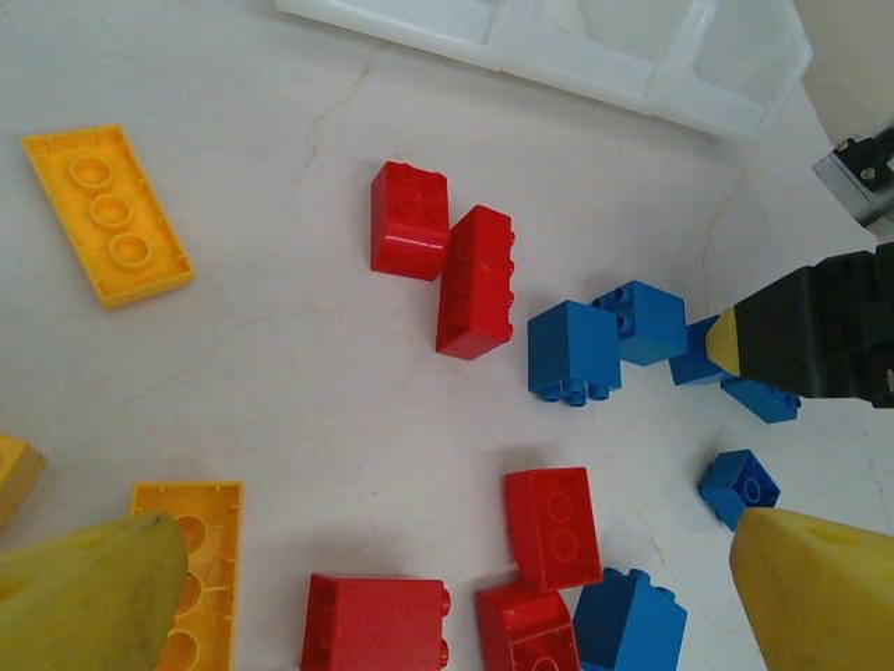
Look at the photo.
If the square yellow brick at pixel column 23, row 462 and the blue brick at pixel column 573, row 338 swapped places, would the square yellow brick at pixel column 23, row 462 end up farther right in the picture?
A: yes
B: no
A
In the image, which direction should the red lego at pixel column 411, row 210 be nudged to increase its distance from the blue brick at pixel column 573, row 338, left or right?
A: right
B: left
B
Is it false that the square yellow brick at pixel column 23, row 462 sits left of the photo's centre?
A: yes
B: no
B
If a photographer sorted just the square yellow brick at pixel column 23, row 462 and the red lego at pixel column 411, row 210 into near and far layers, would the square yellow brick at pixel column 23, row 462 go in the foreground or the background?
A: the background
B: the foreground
B
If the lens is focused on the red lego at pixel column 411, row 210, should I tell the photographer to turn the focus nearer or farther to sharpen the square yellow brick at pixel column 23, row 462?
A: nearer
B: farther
A
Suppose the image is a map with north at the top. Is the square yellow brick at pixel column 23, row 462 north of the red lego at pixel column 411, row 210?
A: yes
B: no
B
